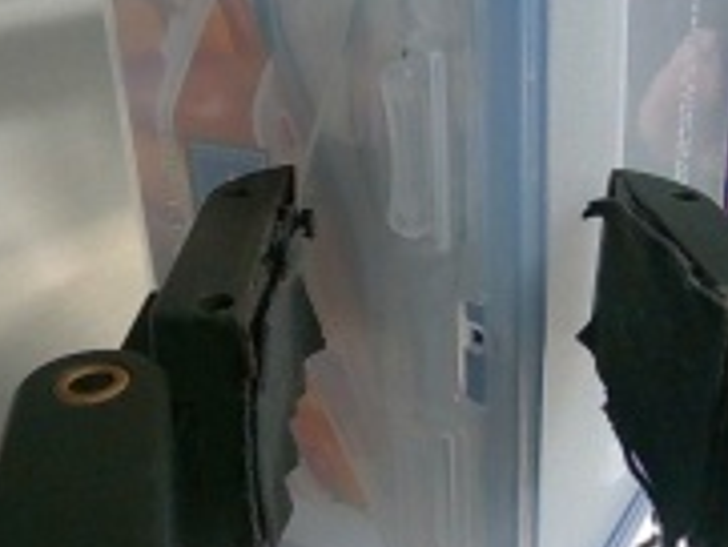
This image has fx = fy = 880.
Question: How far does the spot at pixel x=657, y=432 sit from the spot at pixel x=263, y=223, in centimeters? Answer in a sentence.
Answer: Going straight from the spot at pixel x=263, y=223 to the spot at pixel x=657, y=432 covers 4.5 centimeters.

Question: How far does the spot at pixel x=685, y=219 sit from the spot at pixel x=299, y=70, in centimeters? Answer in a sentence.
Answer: Going straight from the spot at pixel x=299, y=70 to the spot at pixel x=685, y=219 covers 4.7 centimeters.

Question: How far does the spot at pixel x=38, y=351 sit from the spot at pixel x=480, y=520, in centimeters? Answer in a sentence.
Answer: Going straight from the spot at pixel x=480, y=520 to the spot at pixel x=38, y=351 covers 8.5 centimeters.

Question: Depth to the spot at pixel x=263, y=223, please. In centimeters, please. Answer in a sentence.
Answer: From where the picture was taken, the spot at pixel x=263, y=223 is about 9.4 centimeters away.

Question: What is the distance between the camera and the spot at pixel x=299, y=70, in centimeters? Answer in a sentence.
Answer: The distance between the lens and the spot at pixel x=299, y=70 is 10.4 centimeters.

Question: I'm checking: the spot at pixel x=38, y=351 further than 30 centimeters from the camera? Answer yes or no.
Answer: no

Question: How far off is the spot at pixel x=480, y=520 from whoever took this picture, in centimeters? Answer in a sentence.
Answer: From where the picture was taken, the spot at pixel x=480, y=520 is about 10.3 centimeters away.

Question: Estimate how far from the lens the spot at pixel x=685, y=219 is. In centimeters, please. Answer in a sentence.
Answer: The z-distance from the camera to the spot at pixel x=685, y=219 is 9.1 centimeters.

